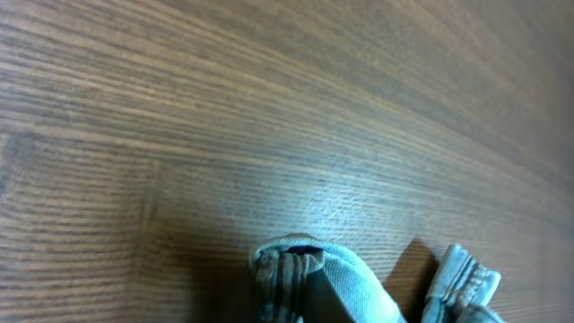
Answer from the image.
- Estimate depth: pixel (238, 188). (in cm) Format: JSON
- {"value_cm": 11.7}
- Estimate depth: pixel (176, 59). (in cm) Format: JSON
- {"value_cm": 10.6}
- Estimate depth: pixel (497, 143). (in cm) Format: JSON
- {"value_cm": 24.7}
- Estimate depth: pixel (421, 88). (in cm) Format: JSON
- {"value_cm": 18.9}
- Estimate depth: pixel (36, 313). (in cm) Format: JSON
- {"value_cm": 8.2}
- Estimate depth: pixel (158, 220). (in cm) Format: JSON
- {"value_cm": 10.0}
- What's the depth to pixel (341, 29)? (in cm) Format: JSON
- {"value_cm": 15.2}
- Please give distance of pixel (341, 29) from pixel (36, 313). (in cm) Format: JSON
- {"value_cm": 15.3}
